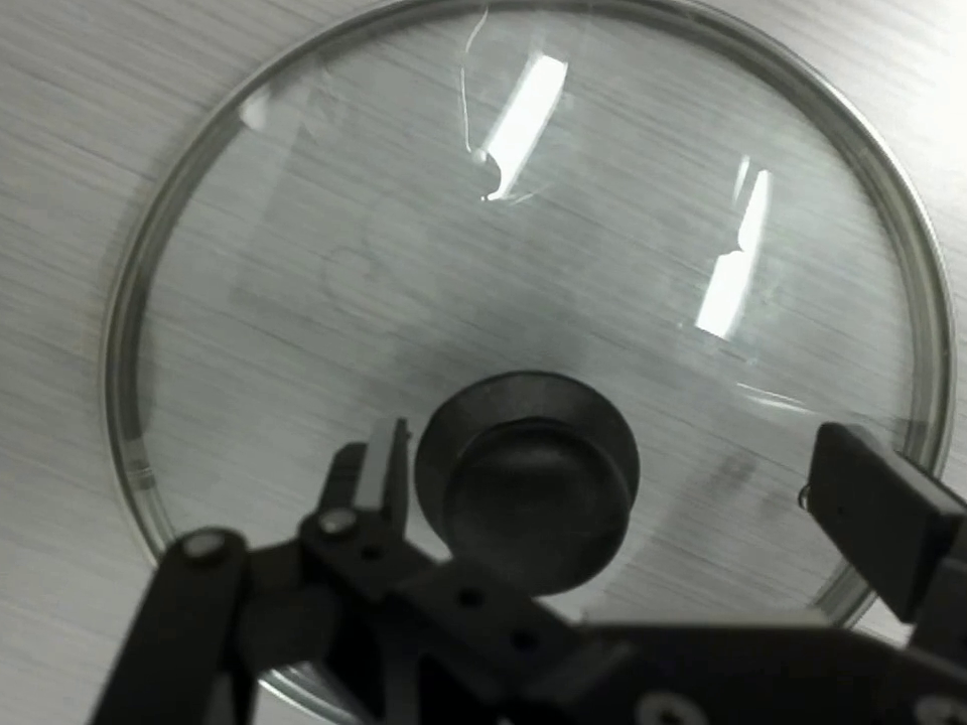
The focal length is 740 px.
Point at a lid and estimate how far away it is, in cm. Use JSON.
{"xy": [567, 189], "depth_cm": 20.6}
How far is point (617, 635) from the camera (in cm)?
9.3
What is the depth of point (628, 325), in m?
0.22
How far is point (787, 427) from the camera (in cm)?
22.7
